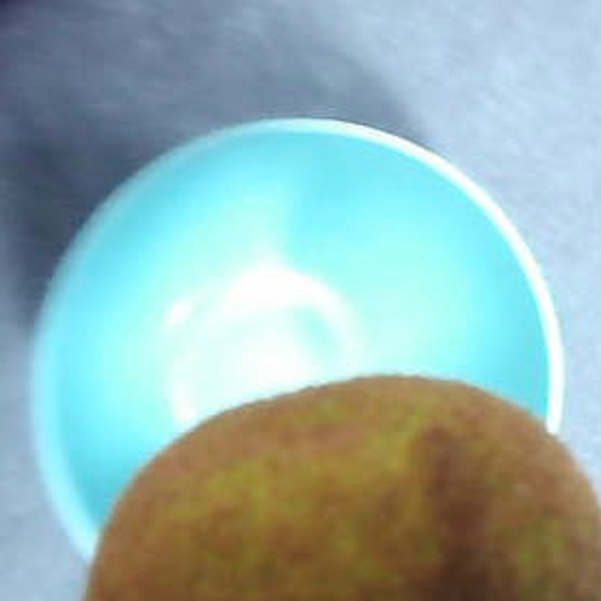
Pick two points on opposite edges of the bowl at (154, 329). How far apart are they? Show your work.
Real span ≈ 12.0 cm
Edges: (30, 377), (523, 245)
Apparent span = sqrt((523 - 30)^2 + (377 - 245)^2) = 510 px
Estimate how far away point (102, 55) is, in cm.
26.2
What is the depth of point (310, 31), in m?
0.275
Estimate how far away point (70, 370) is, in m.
0.226
